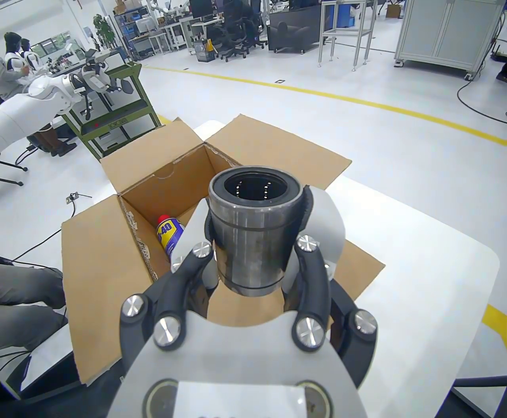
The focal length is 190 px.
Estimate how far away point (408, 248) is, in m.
0.361
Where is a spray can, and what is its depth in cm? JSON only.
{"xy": [169, 230], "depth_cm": 42.6}
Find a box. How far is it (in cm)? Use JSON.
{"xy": [113, 256], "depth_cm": 29.5}
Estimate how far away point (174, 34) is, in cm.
479.6
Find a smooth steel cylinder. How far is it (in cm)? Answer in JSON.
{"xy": [256, 205], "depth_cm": 8.8}
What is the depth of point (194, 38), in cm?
413.1
